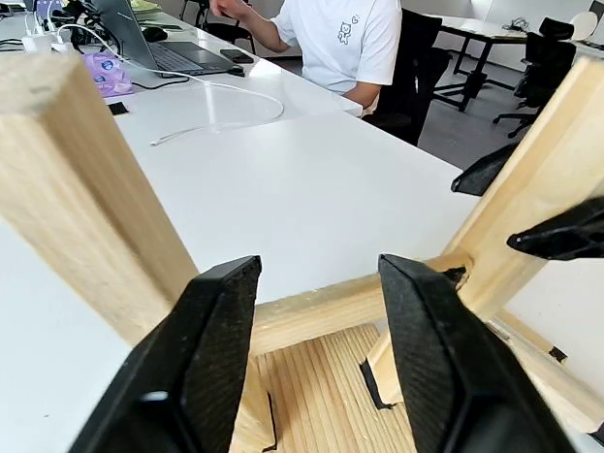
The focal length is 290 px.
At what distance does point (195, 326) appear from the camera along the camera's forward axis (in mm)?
60

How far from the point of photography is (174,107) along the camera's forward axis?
0.646 meters

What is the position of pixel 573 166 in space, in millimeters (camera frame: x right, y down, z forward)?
(100, -22, 106)

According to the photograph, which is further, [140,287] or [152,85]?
[152,85]

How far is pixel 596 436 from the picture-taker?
210mm

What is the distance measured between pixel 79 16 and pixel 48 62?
91.3 centimetres

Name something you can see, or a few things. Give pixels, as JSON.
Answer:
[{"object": "crossbar", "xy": [322, 308]}]

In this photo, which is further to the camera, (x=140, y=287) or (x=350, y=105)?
(x=350, y=105)

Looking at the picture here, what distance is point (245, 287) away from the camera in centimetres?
8.4

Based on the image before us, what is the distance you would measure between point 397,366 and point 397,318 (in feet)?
0.044

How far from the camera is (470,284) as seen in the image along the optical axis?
15.1cm

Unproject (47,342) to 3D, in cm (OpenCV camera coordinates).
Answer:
(-21.1, 9.7, 24.6)

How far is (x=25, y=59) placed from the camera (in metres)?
0.071

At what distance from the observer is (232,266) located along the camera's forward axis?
0.085m

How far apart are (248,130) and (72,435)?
524 mm

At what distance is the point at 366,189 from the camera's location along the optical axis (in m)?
0.481

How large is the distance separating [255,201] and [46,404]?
295 millimetres

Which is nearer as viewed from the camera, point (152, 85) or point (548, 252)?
point (548, 252)
